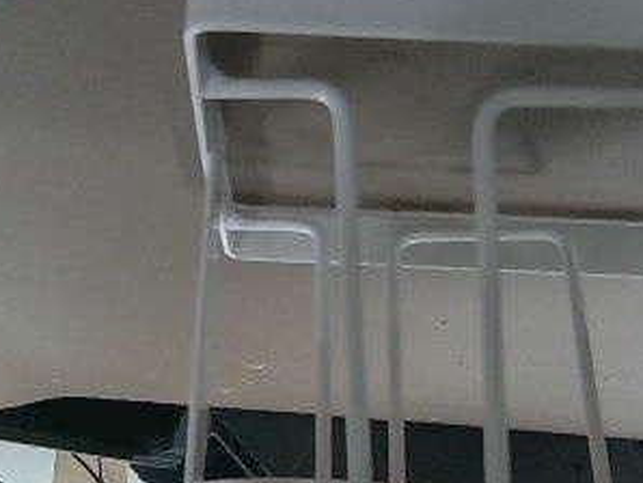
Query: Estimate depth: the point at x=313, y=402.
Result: ~654 mm
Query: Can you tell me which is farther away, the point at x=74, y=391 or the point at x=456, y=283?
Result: the point at x=74, y=391
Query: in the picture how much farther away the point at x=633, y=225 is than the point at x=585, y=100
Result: ~84 mm
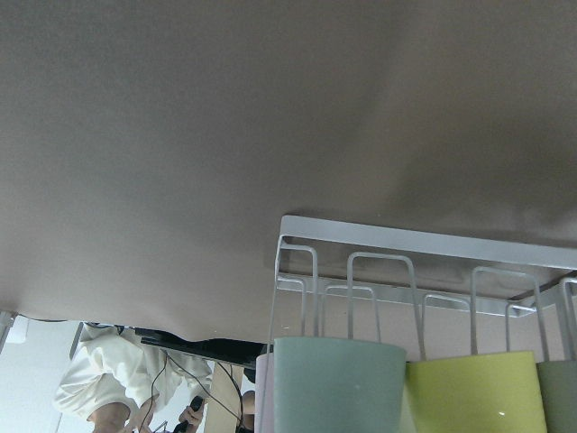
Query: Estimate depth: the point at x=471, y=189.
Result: ~225 mm
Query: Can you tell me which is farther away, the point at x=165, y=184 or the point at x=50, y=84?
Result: the point at x=165, y=184
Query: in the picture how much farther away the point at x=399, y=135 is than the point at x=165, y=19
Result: ~44 mm
